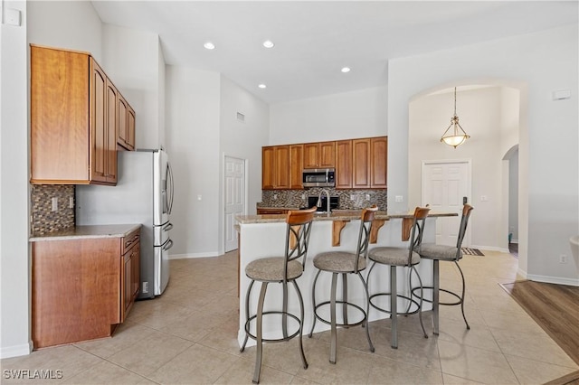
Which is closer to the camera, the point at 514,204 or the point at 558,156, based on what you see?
the point at 558,156

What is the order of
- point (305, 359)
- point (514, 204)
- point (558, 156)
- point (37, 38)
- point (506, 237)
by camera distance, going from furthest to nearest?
1. point (514, 204)
2. point (506, 237)
3. point (558, 156)
4. point (37, 38)
5. point (305, 359)

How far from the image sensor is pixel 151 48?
12.7 ft

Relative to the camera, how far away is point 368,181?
5.56 meters

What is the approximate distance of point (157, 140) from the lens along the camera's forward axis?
13.0ft

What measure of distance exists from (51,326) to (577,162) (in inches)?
244

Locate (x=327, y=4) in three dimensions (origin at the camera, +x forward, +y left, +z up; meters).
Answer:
(3.13, -0.45, 2.28)

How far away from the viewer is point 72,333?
215cm

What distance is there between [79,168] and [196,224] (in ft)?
9.22

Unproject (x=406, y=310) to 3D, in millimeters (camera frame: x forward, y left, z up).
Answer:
(2705, -1226, -1235)

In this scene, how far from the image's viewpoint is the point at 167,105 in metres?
4.72

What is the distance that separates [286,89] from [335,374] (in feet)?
17.8

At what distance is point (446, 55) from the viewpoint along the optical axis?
13.4ft

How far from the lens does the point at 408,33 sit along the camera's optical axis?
3713 mm

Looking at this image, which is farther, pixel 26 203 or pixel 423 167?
pixel 423 167

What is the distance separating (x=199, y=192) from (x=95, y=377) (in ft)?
11.2

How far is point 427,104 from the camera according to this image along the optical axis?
20.0 feet

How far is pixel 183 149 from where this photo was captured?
4809 mm

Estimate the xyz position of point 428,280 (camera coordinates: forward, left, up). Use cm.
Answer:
(280, -151, -96)

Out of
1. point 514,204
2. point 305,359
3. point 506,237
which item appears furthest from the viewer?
point 514,204

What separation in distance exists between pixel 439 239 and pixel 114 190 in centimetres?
659

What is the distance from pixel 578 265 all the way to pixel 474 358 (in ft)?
3.42

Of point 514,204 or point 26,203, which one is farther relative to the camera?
point 514,204
